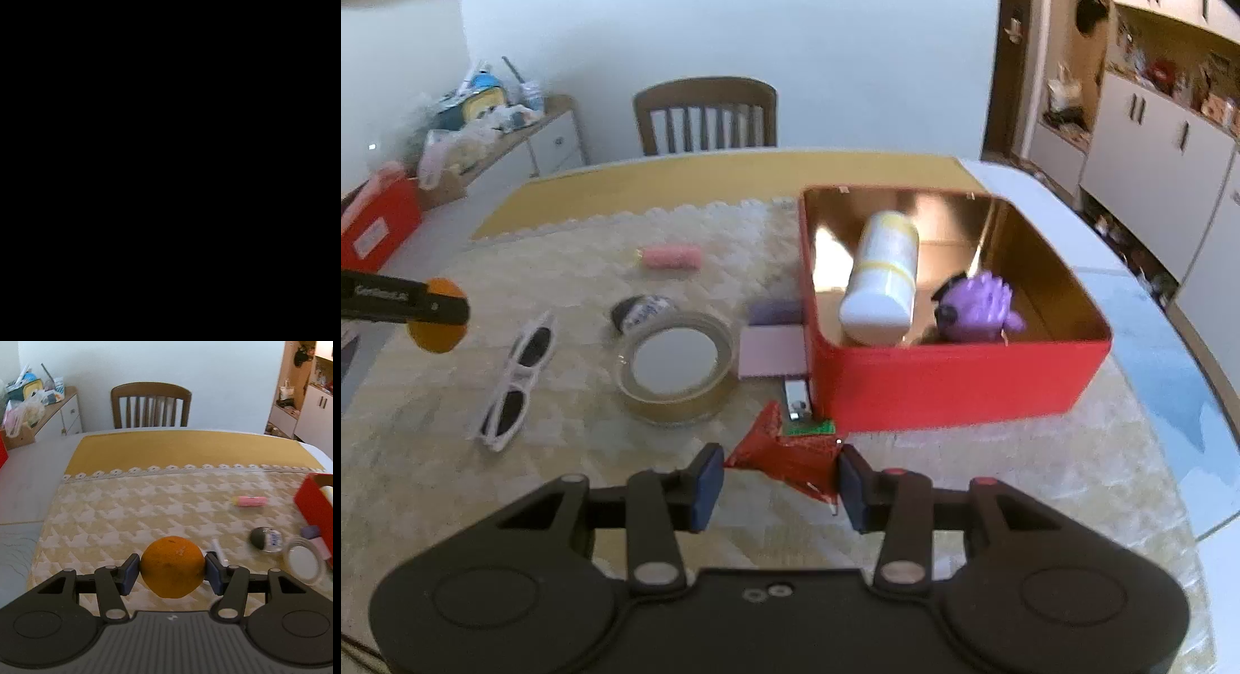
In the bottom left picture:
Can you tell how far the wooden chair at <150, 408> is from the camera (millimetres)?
1024 mm
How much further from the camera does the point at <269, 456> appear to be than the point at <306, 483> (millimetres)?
147 mm
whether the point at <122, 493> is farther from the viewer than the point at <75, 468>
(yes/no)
no
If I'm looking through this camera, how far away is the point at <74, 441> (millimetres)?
443 mm
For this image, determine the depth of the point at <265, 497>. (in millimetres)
320 mm
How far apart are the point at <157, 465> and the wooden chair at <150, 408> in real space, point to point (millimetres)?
835 mm
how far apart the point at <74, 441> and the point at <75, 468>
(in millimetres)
136 mm
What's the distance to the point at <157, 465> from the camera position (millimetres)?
366 mm
